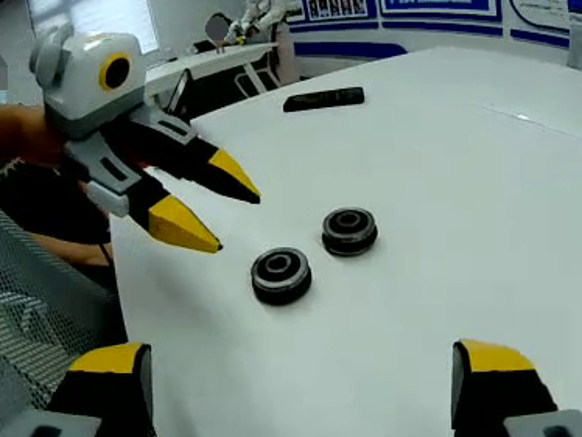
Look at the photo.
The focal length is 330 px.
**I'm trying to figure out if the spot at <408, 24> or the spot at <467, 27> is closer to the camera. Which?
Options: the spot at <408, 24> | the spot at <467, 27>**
the spot at <467, 27>

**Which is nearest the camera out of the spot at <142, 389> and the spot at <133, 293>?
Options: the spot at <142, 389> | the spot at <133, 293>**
the spot at <142, 389>

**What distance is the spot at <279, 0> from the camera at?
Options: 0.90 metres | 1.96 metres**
1.96 metres

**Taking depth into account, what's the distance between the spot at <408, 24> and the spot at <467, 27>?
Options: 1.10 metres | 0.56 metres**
0.56 metres

